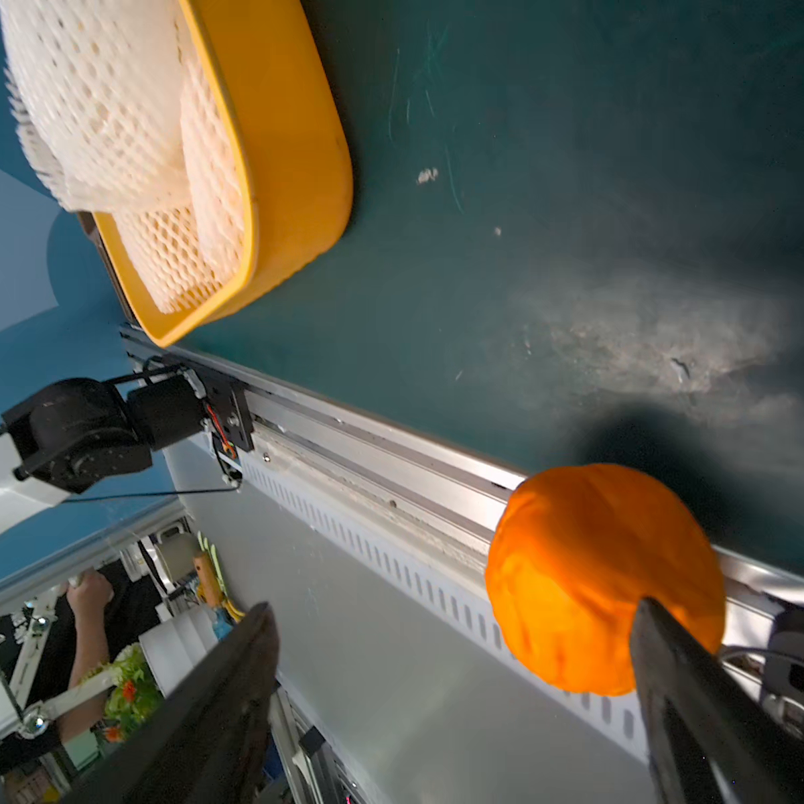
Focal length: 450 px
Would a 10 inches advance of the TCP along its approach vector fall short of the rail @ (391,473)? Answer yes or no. no
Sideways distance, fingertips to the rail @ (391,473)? left by 0.036 meters
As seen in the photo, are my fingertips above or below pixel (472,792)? above
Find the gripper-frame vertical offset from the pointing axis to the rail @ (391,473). down by 0.097 meters
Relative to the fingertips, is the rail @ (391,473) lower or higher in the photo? higher
